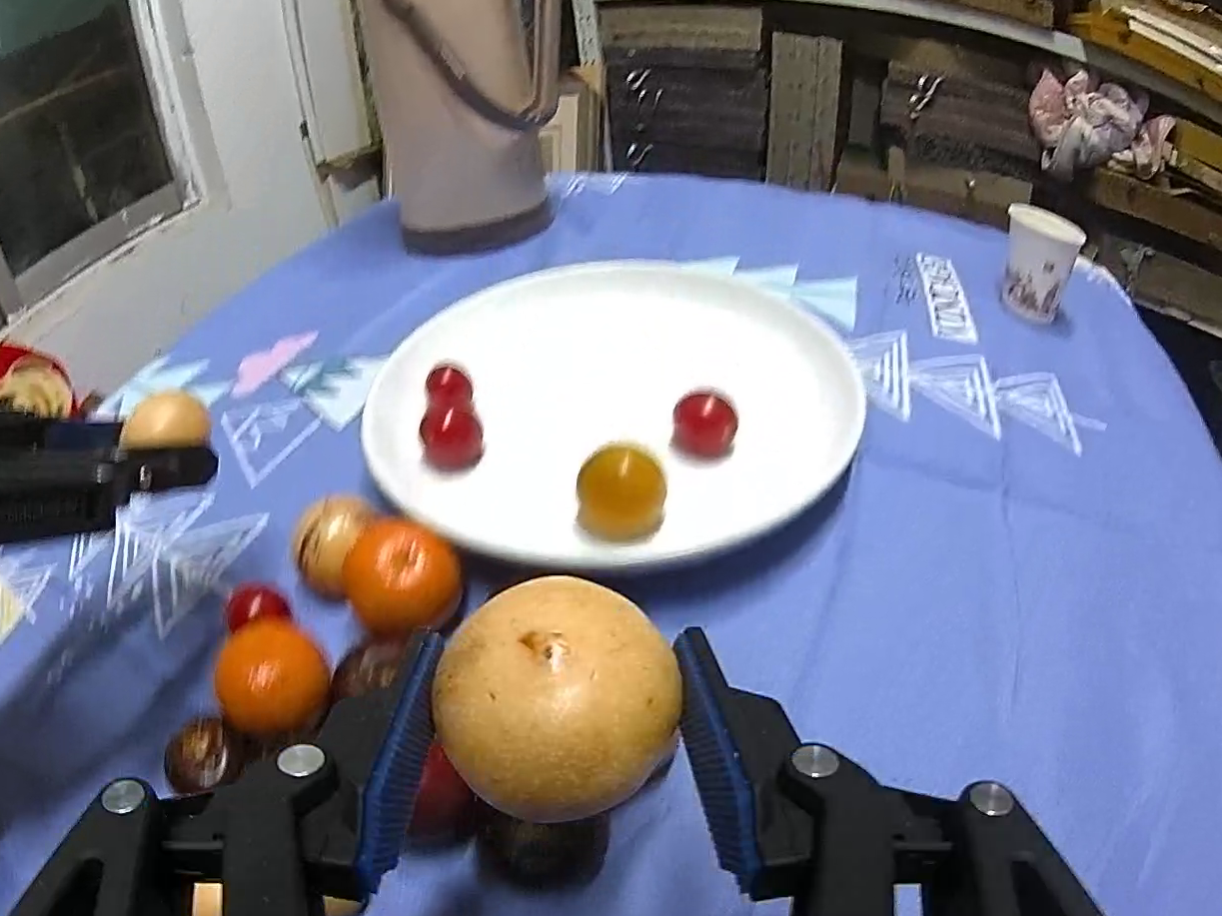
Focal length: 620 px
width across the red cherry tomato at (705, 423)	0.030 m.
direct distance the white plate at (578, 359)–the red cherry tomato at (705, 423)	0.118 m.
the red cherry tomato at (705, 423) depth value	0.280 m.
